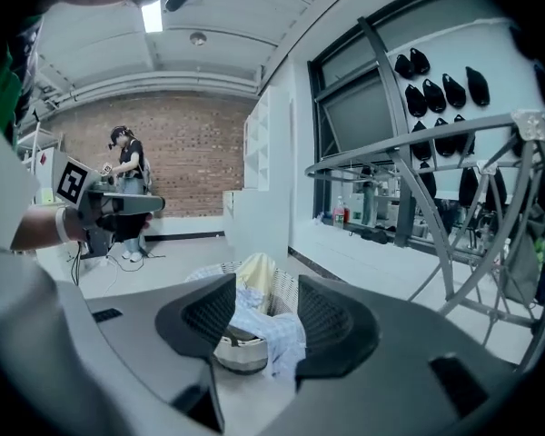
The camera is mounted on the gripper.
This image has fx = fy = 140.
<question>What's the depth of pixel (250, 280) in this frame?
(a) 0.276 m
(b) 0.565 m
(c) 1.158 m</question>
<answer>b</answer>
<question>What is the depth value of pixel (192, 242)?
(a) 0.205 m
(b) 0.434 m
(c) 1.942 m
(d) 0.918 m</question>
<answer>c</answer>
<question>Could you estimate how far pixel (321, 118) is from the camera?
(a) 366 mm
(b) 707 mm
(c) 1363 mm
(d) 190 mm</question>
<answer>c</answer>
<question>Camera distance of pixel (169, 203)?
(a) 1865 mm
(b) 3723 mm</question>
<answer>a</answer>
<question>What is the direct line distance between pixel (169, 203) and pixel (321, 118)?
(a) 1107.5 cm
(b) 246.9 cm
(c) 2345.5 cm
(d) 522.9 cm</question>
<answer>b</answer>
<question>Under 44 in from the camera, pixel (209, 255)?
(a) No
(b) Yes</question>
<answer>a</answer>
